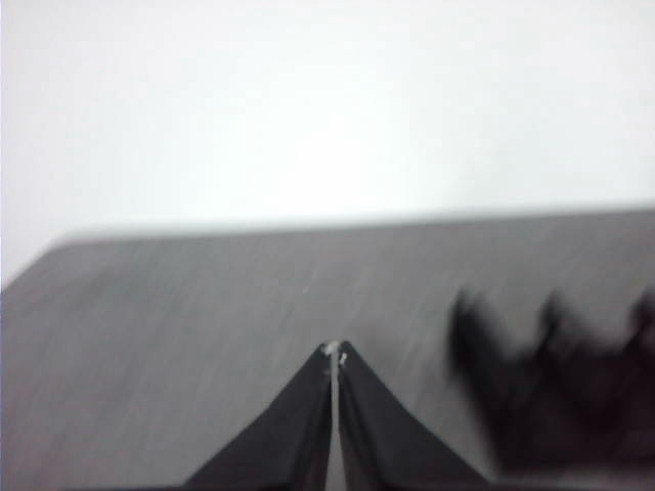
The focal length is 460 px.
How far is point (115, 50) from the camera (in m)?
0.628
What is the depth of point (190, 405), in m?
0.380
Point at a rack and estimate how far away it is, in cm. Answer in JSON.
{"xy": [557, 394], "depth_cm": 36.9}
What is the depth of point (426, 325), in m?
0.472
